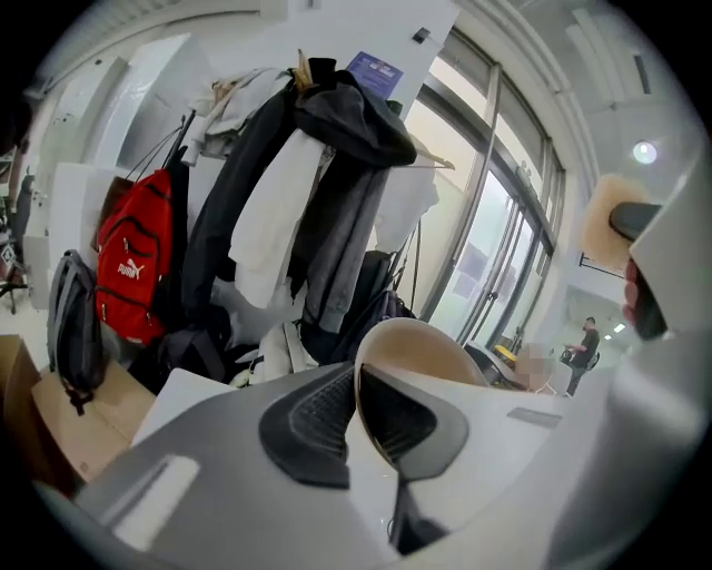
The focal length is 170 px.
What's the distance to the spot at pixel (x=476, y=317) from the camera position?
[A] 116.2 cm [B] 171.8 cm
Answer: B
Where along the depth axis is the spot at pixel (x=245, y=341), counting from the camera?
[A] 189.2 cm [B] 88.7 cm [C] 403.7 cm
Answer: B
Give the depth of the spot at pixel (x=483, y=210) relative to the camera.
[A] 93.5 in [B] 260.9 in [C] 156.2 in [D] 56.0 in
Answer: D
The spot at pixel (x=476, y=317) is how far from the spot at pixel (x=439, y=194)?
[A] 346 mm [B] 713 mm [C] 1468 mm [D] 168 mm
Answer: C
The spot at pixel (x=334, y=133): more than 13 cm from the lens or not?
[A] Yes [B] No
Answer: A
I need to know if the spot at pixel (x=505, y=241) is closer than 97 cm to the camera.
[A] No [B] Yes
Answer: A
